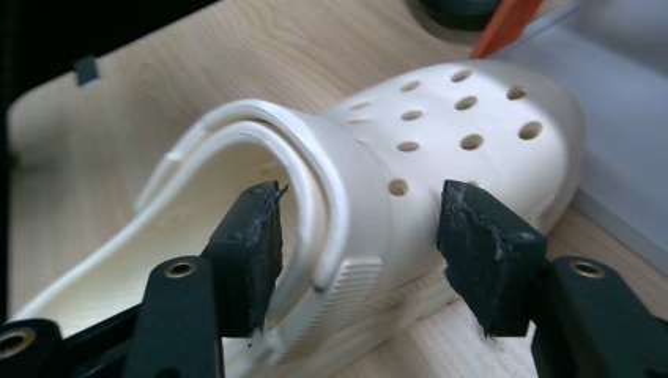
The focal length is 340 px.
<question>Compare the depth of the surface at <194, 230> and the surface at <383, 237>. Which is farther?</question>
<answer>The surface at <194, 230>.</answer>
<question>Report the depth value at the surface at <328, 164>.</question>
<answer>~9.4 cm.</answer>
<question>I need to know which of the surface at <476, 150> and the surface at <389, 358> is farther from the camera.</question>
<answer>The surface at <389, 358>.</answer>
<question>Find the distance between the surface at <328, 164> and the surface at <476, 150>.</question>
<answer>~5.0 cm.</answer>
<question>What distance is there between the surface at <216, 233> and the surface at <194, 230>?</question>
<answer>~9.3 cm.</answer>
